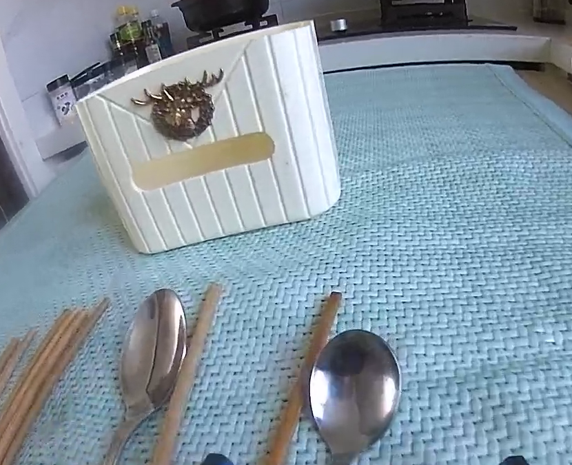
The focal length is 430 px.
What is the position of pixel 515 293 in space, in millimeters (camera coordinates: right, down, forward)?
(109, 25, 180)

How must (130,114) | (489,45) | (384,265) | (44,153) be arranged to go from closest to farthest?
(384,265), (130,114), (489,45), (44,153)

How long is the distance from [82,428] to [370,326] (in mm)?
151

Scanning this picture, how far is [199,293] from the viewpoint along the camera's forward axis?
0.775 ft

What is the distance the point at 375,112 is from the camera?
46.4 cm

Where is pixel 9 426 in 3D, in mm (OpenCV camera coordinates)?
(-168, 96, 190)

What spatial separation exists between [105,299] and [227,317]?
10.8cm

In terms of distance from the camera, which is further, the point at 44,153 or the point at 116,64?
the point at 116,64

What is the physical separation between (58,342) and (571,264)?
307mm

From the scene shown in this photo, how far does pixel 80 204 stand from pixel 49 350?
0.928ft

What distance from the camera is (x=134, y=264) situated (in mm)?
302

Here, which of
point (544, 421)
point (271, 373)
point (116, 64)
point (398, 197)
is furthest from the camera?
point (116, 64)

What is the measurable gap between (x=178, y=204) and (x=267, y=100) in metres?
0.09

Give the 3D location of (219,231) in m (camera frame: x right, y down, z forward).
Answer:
(-0.045, -0.002, 0.288)

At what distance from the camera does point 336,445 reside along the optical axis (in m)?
0.13

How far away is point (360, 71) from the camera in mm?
650

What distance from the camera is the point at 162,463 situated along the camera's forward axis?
0.15 metres

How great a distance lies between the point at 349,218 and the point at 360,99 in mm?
303

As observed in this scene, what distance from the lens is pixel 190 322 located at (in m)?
0.22

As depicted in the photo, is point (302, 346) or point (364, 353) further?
point (302, 346)

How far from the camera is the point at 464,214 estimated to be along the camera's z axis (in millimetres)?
248

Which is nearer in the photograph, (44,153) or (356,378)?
(356,378)

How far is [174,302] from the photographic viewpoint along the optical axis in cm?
20.4
